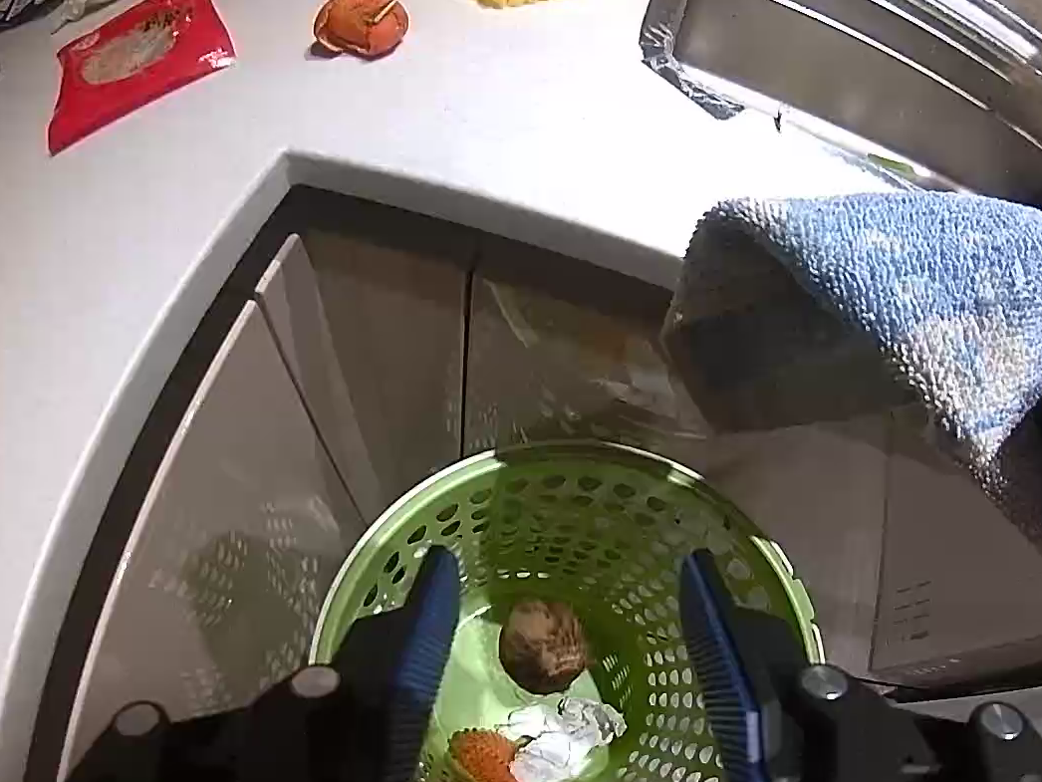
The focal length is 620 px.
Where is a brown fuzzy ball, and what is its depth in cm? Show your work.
Pixel: (543, 644)
Opposite edges: (499, 647), (589, 647)
Span in pixels = 589 − 499 = 90 px
Actual span ≈ 7.8 cm
Depth = focal length × actual span / span in pixels = 620 × 7.8 / 90 = 53.7 cm
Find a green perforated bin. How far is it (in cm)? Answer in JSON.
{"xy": [579, 492], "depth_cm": 36.2}
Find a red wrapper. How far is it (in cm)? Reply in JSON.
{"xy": [136, 53], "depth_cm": 19.5}
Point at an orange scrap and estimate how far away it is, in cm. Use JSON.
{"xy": [484, 759], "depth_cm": 44.7}
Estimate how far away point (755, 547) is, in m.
0.32
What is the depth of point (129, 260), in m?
0.16
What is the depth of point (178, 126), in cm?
18.4
